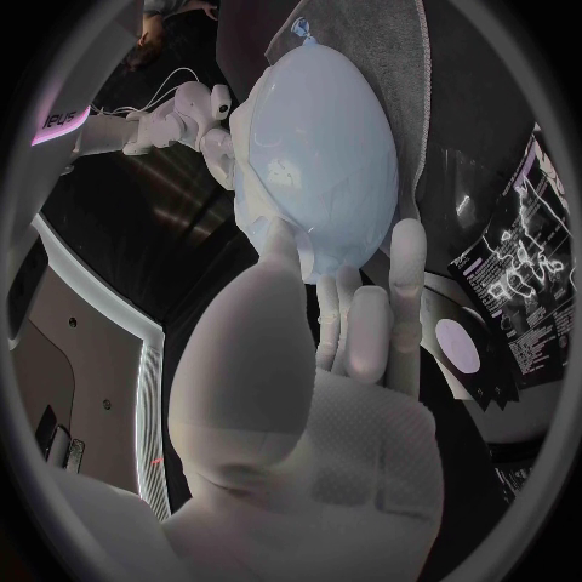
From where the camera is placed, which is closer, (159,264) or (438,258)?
(438,258)

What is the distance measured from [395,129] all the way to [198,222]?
1180 millimetres

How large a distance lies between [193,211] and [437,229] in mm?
1195

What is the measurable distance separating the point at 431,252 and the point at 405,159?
0.10 m

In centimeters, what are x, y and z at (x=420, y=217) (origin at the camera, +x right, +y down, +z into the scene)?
(15.2, -7.2, 15.5)

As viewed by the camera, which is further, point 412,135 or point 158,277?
point 158,277

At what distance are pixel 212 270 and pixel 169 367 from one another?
0.78 m

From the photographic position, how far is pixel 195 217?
0.96m

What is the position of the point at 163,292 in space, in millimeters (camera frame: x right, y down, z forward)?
(-1080, 0, 1131)

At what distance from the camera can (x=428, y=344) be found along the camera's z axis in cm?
24.2

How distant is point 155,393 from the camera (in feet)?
3.25

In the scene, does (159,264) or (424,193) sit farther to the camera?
(159,264)

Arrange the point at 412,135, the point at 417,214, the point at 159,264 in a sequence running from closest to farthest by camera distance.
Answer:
the point at 412,135 < the point at 417,214 < the point at 159,264

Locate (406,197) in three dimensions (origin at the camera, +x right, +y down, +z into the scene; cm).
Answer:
(13.2, -8.9, 15.3)

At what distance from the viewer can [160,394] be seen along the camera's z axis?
1025 mm

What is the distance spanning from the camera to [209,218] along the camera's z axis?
1.02 meters

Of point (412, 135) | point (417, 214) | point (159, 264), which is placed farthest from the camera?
point (159, 264)

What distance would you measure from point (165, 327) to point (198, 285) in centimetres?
52.0

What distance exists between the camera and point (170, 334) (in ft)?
4.05

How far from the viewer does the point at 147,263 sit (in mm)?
929

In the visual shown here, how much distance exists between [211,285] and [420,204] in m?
1.30

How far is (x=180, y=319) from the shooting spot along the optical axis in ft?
4.03

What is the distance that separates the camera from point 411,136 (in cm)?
10.8
